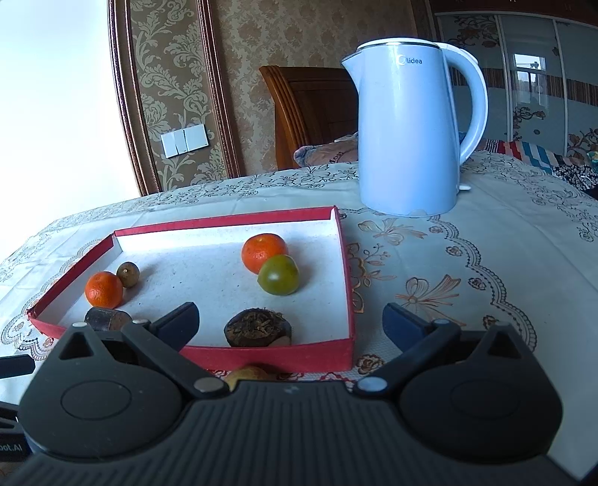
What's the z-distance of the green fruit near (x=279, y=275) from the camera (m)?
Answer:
0.223 m
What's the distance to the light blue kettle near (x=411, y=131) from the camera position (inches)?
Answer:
12.0 in
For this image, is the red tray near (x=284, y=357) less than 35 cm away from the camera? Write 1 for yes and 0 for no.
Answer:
1
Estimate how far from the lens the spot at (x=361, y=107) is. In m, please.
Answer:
0.346 m
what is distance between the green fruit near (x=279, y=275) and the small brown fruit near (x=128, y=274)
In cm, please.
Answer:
17.7 cm
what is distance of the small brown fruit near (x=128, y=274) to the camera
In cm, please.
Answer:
27.0 cm
